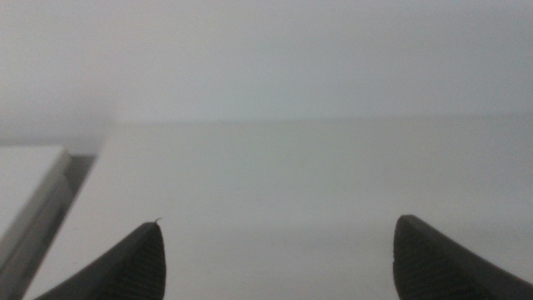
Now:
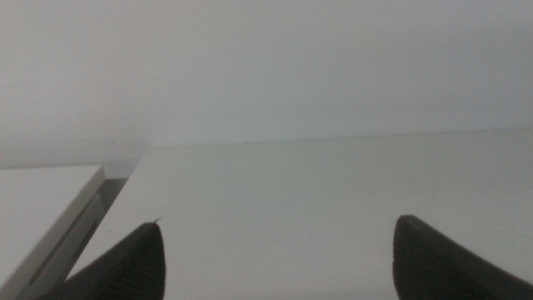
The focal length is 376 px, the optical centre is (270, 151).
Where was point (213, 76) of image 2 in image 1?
[189, 53]
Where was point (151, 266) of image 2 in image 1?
on the gripper
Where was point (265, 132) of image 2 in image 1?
[244, 113]
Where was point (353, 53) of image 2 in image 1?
[339, 35]
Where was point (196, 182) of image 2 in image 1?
[172, 170]
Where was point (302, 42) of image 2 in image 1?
[286, 20]
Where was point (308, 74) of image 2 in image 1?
[291, 55]
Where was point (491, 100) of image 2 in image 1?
[475, 87]
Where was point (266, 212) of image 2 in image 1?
[243, 209]
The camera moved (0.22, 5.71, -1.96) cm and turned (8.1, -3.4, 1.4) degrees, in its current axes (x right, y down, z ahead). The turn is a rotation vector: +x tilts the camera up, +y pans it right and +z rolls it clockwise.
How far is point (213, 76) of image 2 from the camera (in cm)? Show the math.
Same point in image 1: (189, 53)
Lens distortion: small
Without the rotation = (189, 53) rotated by (-8.1, 3.4, -1.4) degrees = (212, 111)
Parallax in y = 111 - 76 = 35 px
Pixels from centre = 111 - 151 = -40 px
Depth = (focal length * move down - pixels from centre * move ahead) / parallax = (376 * 5.71 - (-40) * (-1.96)) / 35 = (2146.96 - 78.4) / 35 = 2068.56 / 35 = 59.1 cm
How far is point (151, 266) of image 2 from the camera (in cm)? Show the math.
Same point in image 1: it moves with the camera, so can't triangulate
Depth ≈ 10.6 cm
